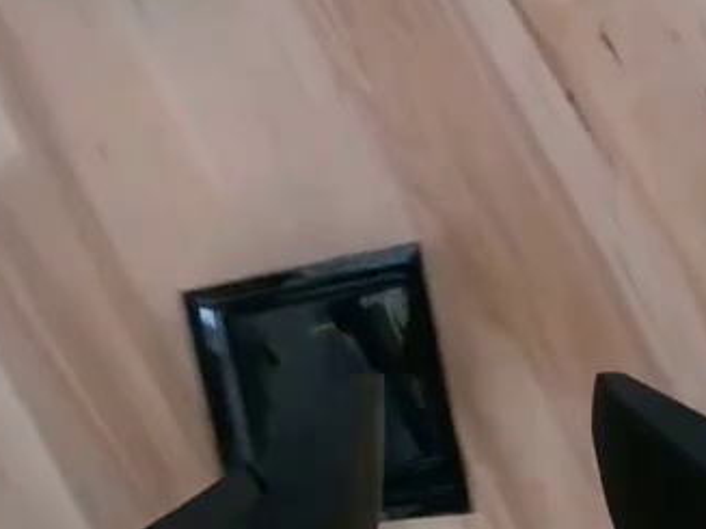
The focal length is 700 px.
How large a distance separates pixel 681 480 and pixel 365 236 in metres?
0.111

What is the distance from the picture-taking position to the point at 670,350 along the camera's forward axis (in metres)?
0.151

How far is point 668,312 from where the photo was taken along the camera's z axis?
0.151 meters

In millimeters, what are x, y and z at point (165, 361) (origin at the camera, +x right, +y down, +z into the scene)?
(-50, 27, 197)

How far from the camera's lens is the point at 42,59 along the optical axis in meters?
0.203

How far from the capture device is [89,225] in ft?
0.663

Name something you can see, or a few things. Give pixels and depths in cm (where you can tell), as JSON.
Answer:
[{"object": "small square plate", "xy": [322, 383]}, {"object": "counter", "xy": [702, 212], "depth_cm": 14.7}]

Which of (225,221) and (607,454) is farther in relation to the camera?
(225,221)

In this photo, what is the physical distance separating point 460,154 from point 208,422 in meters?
0.099

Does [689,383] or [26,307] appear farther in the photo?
[26,307]

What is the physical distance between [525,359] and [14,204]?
150 mm

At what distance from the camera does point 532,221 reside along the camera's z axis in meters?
0.160

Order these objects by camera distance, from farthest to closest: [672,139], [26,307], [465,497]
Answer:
[26,307] > [465,497] > [672,139]

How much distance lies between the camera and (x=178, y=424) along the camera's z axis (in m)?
0.197

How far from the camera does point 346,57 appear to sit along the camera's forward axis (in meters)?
0.172

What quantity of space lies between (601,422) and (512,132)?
8.2 centimetres

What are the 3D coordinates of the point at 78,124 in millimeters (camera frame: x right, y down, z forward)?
(-74, -38, 201)

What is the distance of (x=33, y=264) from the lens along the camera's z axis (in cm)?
21.0
